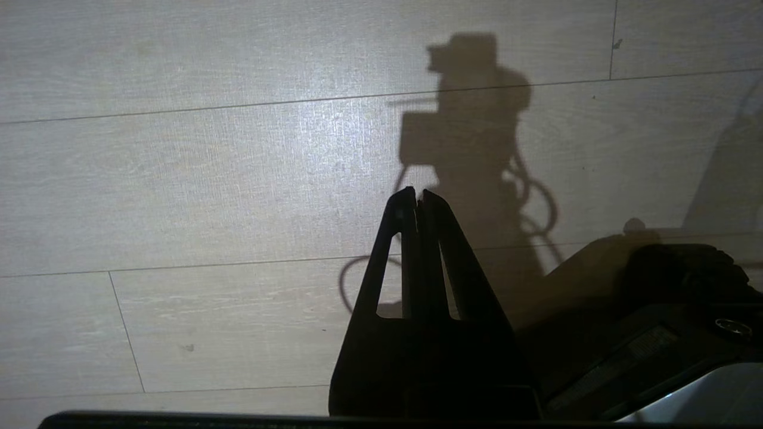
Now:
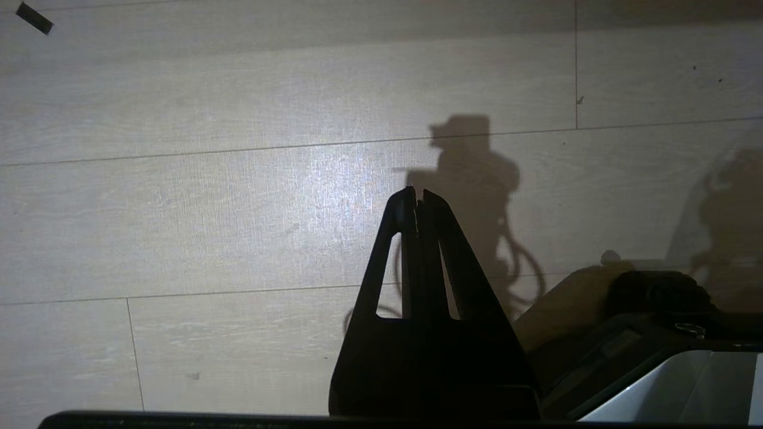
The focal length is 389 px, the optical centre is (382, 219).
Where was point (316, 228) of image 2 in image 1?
[309, 195]
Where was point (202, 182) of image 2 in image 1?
[178, 145]
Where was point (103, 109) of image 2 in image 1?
[51, 59]
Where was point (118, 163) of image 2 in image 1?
[79, 124]
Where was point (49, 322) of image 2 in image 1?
[30, 296]
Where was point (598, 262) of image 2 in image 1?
[620, 231]
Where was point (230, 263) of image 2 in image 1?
[216, 234]
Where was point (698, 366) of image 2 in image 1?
[746, 379]
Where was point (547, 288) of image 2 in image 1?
[562, 259]
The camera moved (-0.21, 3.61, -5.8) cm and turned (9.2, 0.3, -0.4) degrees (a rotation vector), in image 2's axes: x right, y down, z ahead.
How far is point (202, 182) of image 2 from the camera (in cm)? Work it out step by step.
Match in image 1: (178, 145)
Lens distortion: small
Without the rotation = (178, 145) rotated by (-9.2, -0.3, 0.4) degrees = (179, 207)
Parallax in y = 207 − 182 = 25 px
Pixels from centre = 207 − 219 = -12 px
Depth = (focal length × move down − pixels from centre × move ahead) / parallax = (389 × 3.61 − (-12) × (-5.8)) / 25 = (1404.29 − 69.6) / 25 = 1334.69 / 25 = 53.4 cm
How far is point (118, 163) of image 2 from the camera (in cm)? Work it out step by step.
Match in image 1: (79, 124)
Lens distortion: small
Without the rotation = (79, 124) rotated by (-9.2, -0.3, 0.4) degrees = (84, 186)
Parallax in x = 84 − 118 = -34 px
Pixels from centre = 84 − 382 = -298 px
Depth = (focal length × move right − pixels from centre × move ahead) / parallax = (389 × (-0.21) − (-298) × (-5.8)) / (-34) = (-81.69 − 1728.4) / (-34) = -1810.09 / (-34) = 53.2 cm
